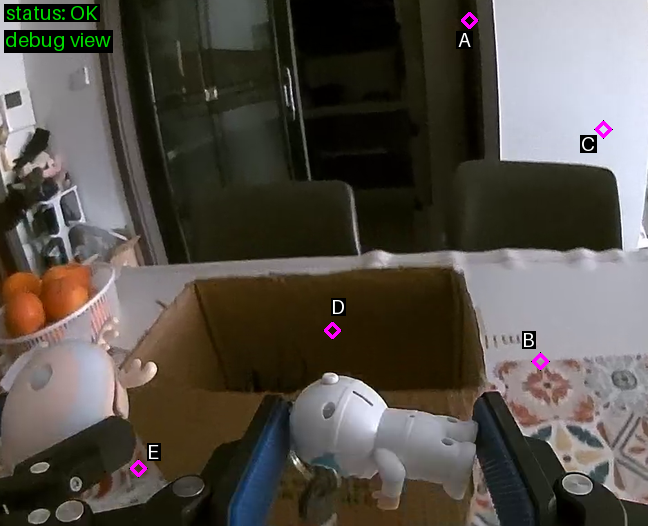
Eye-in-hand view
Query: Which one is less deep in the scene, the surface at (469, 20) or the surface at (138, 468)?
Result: the surface at (138, 468)
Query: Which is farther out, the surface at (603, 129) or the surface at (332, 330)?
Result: the surface at (603, 129)
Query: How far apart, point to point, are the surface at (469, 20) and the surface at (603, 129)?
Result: 63.1 centimeters
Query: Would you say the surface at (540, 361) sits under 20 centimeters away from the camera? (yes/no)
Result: no
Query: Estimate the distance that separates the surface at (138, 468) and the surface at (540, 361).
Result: 44.4 centimeters
